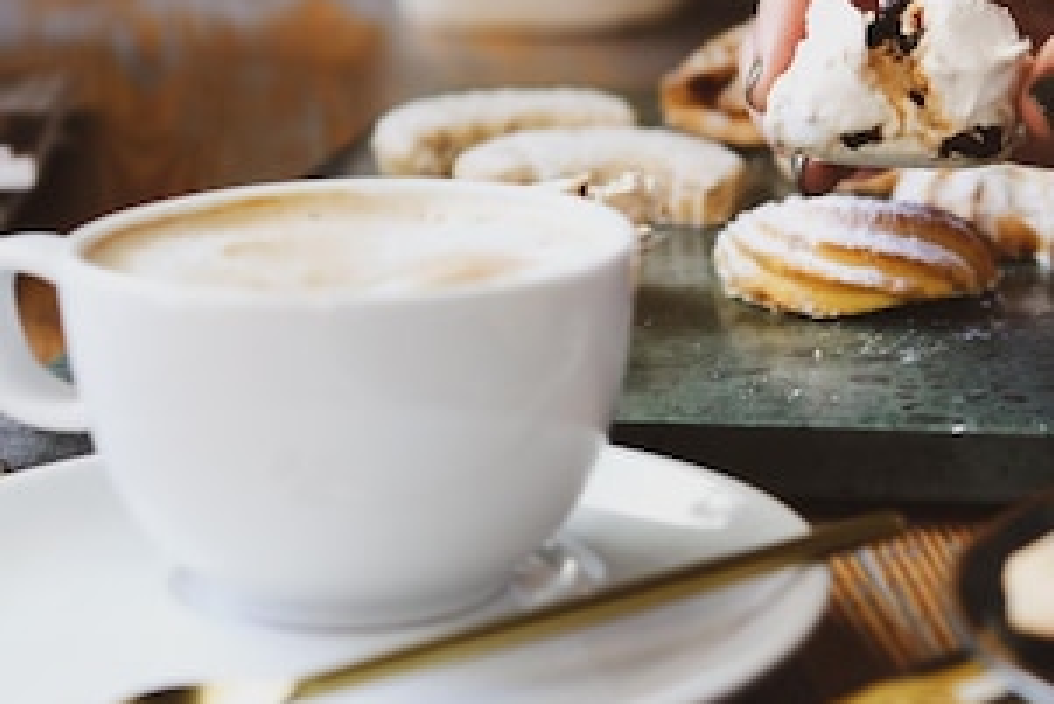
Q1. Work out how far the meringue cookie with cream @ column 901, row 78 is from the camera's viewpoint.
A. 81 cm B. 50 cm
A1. A. 81 cm

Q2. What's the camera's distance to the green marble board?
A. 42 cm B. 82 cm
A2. B. 82 cm

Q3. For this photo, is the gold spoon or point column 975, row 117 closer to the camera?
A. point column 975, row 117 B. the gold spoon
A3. B. the gold spoon

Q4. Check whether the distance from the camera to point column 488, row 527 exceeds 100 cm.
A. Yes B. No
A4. B. No

